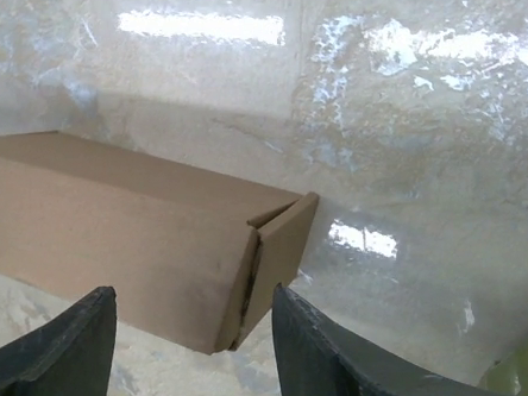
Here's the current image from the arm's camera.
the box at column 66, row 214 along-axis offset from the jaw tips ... 5 centimetres
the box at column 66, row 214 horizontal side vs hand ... left
